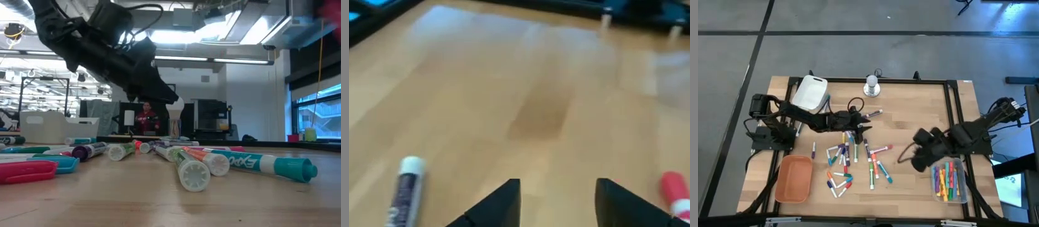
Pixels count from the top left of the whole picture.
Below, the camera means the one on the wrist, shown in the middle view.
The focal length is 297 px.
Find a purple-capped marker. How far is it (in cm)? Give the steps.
Pixel: (406, 201)
Edge pixels: (392, 200), (419, 205)
Apparent size = sqrt((419 - 392)^2 + (205 - 200)^2) = 27 px
Physical size: about 2.0 cm
Distance from the camera = focal length * physical size / apparent size = 297 * 2.0 / 27 = 22.0 cm
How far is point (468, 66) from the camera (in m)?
0.412
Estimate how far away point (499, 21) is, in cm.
53.8
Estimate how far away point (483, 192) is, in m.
0.251
